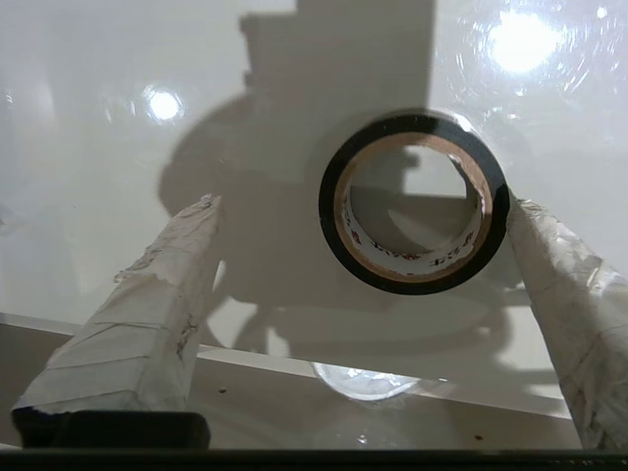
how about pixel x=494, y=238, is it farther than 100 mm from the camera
Yes
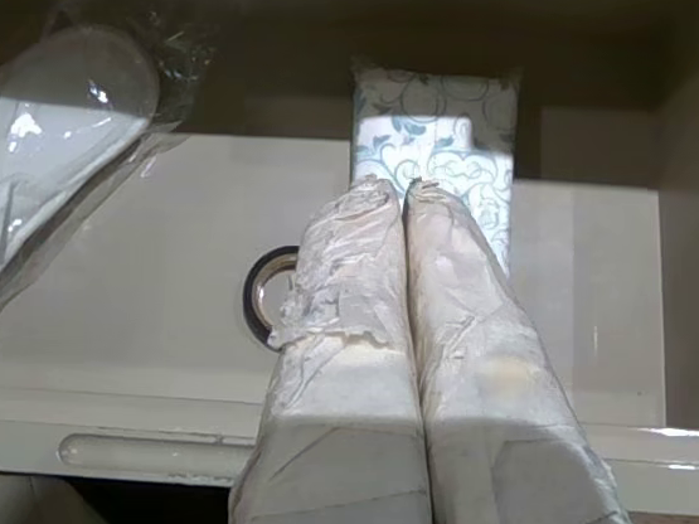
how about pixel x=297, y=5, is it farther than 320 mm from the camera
Yes
